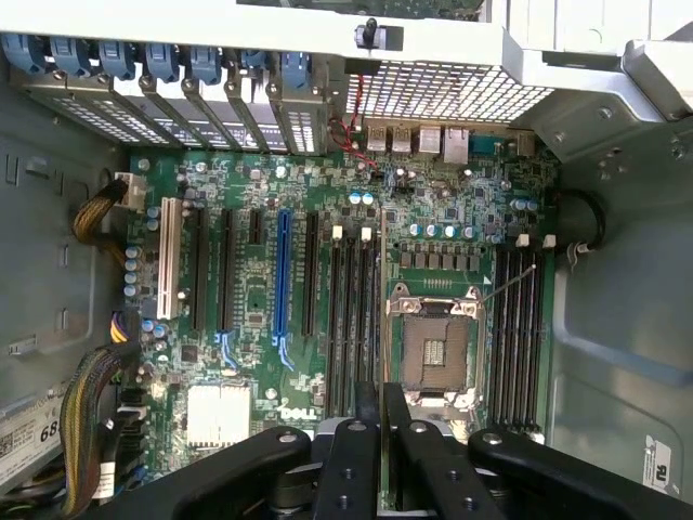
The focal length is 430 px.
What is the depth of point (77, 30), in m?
0.160
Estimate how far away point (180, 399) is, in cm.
31.5
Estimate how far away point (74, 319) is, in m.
0.264
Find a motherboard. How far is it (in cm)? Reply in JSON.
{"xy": [289, 278], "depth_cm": 31.6}
